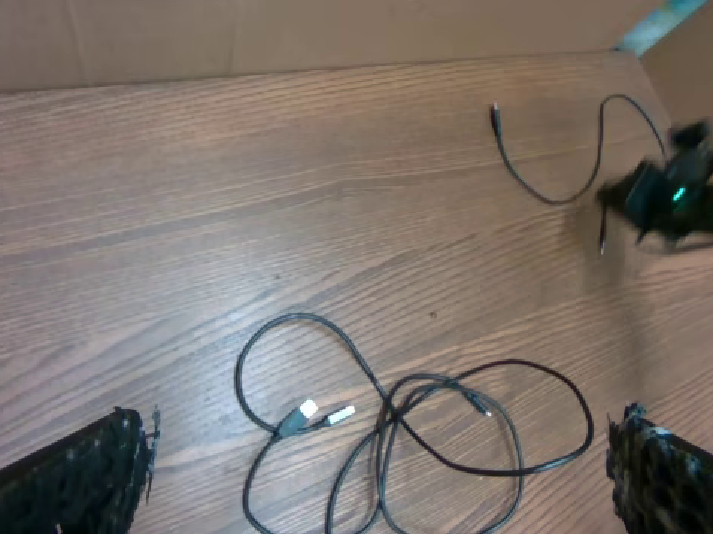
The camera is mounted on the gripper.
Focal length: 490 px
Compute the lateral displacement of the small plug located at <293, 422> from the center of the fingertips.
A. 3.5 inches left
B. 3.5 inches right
A. 3.5 inches left
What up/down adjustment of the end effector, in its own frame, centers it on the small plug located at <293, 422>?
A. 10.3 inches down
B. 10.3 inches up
A. 10.3 inches down
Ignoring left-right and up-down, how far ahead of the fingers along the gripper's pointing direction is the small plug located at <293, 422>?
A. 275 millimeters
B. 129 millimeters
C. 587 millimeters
A. 275 millimeters
